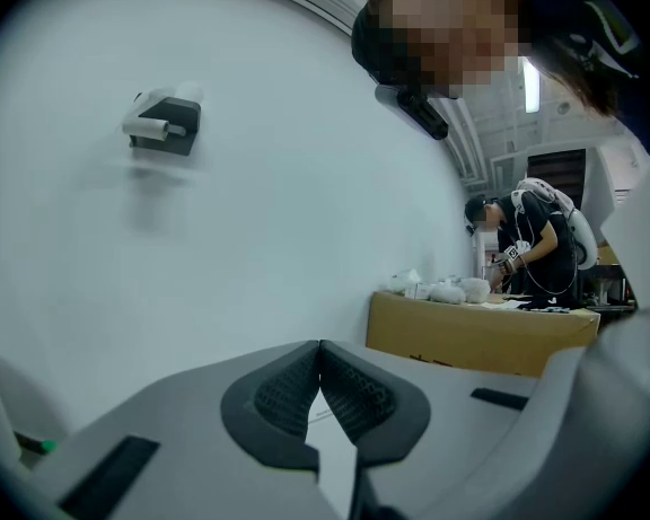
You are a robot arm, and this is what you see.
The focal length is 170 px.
Estimate the depth separation of pixel 447,245 relative to pixel 351,320.
Options: 835 mm | 1309 mm
Answer: 835 mm
Is the gap between the camera and pixel 365,265 smaller than 1000 mm?
Options: No | Yes
Answer: Yes
From where this photo was taken, how far away is pixel 299,376?
Options: 84 mm | 147 mm
Answer: 84 mm
Looking at this photo, what's the depth of pixel 436,205?
Options: 2610 mm | 4950 mm | 726 mm | 1376 mm
Answer: 1376 mm
Compute the norm of the vector from pixel 365,265 to pixel 447,245.
Options: 944 mm | 1342 mm
Answer: 1342 mm
